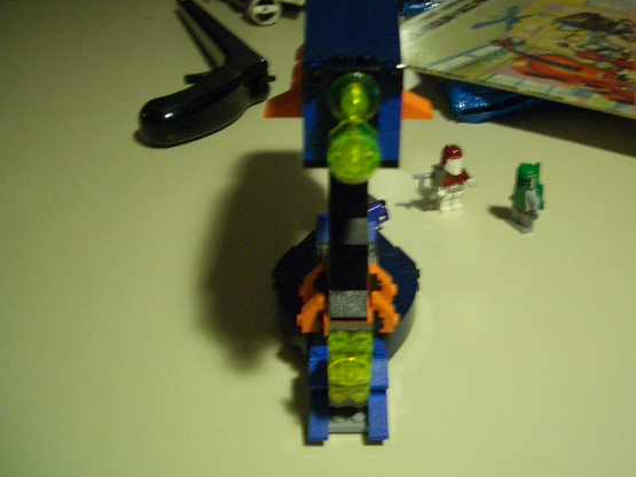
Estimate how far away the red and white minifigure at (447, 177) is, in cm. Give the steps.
Edges: (441, 152), (462, 204)
Physical span ≈ 3.5 cm
Apparent span = sqrt((462 - 441)^2 + (204 - 152)^2) = 56 px
Focal length ≈ 740 px
Depth = focal length * physical span / apparent span = 740 * 3.5 / 56 = 46.2 cm
